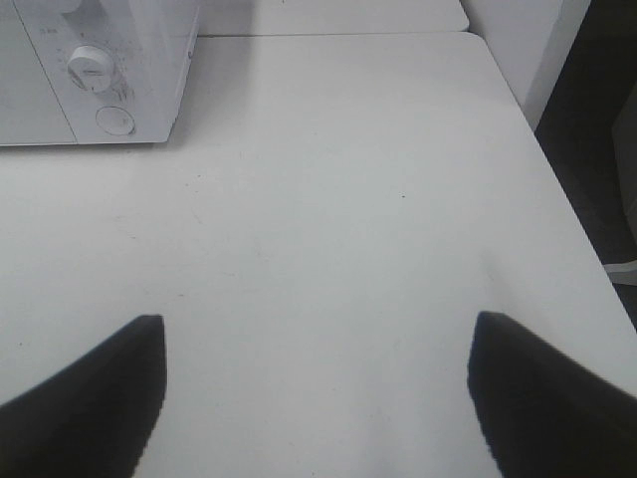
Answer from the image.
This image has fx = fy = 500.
Operator: Depth to the spot at (361, 269), please. Report lengths in meters. Answer in JSON.
Robot: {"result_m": 0.435}
Operator: For this image, is the camera closer to the spot at (490, 38) or not, when compared with the spot at (319, 437)? Answer in JSON.
Robot: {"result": false}
Operator: the depth at the spot at (472, 53) (meters)? Answer in JSON.
Robot: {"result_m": 0.677}
Operator: Guess how far the spot at (99, 292) is from the lens. Report lengths in meters. Answer in JSON.
Robot: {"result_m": 0.420}
